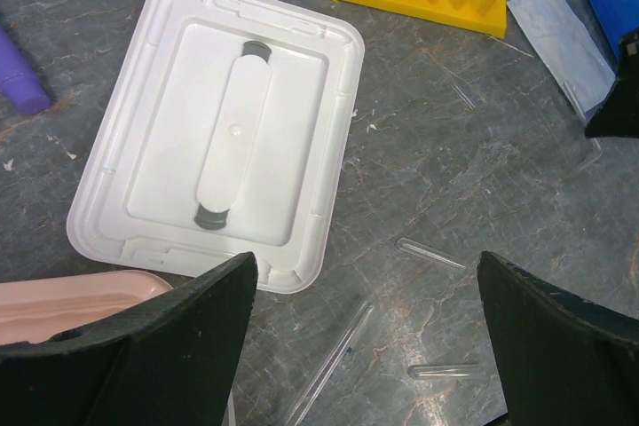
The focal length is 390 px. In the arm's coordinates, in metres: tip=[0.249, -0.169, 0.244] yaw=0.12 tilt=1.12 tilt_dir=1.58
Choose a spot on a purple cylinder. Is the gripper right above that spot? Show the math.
Purple cylinder: pixel (13, 79)
Where the gripper would land: (316, 287)
Offset right in the image: about -0.261 m
Offset up in the image: about 0.171 m
Image right, in the arm's axes = (cos(yaw), sin(yaw)) = (cos(0.12), sin(0.12)) = (0.993, 0.120)
Image up, in the arm's axes = (-sin(yaw), cos(yaw)) = (-0.120, 0.993)
Move = offset right * image right + offset up * image up = -0.261 * (0.993, 0.120) + 0.171 * (-0.120, 0.993) = (-0.280, 0.138) m
New position = tip + move = (0.249, -0.169) + (-0.280, 0.138) = (-0.031, -0.031) m
Distance to move = sqrt((-0.280)^2 + 0.138^2) = 0.312 m
Lined up (within 0.02 m)? 0.312 >= 0.02, so no
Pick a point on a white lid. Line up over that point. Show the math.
White lid: pixel (223, 135)
Where the gripper would land: (316, 287)
Offset right in the image: about -0.095 m
Offset up in the image: about 0.145 m
Image right, in the arm's axes = (cos(yaw), sin(yaw)) = (cos(0.12), sin(0.12)) = (0.993, 0.120)
Image up, in the arm's axes = (-sin(yaw), cos(yaw)) = (-0.120, 0.993)
Move = offset right * image right + offset up * image up = -0.095 * (0.993, 0.120) + 0.145 * (-0.120, 0.993) = (-0.112, 0.133) m
New position = tip + move = (0.249, -0.169) + (-0.112, 0.133) = (0.137, -0.036) m
Distance to move = sqrt((-0.112)^2 + 0.133^2) = 0.174 m
Lined up to begin with (within 0.02 m)? 0.174 >= 0.02, so no
